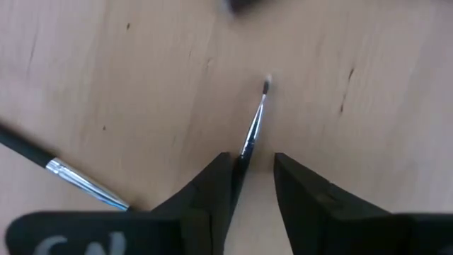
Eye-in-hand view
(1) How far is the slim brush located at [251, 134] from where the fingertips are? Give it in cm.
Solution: 1.7
